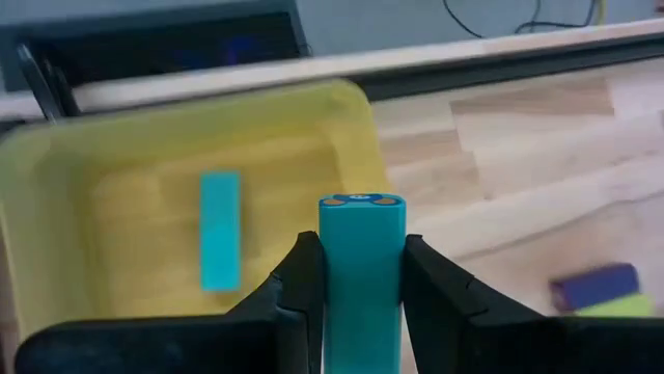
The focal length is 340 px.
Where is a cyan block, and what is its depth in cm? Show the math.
Position in the image: (220, 183)
Opposite edges: (219, 172), (219, 291)
Size in the image = 291 - 172 = 119 px
Real size ~ 7.6 cm
Depth = focal length * real size / size in the image = 340 * 7.6 / 119 = 21.7 cm
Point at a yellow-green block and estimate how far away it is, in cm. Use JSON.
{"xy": [633, 305], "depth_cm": 28.0}
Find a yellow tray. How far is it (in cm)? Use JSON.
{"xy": [100, 175], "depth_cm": 21.9}
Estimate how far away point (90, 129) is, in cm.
17.1
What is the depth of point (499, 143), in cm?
28.7
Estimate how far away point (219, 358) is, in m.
0.036
